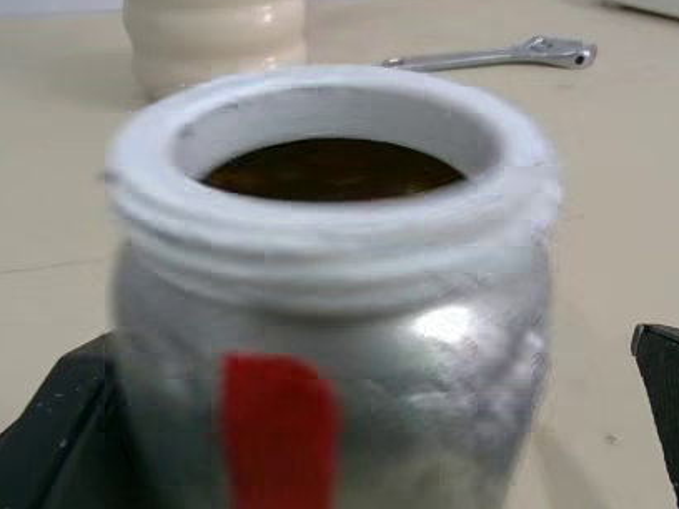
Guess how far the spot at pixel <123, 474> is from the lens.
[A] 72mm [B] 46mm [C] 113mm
A
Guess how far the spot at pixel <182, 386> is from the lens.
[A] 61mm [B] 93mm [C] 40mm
A
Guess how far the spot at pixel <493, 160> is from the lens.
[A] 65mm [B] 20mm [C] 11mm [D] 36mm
A
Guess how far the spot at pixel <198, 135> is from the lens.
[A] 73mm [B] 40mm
A
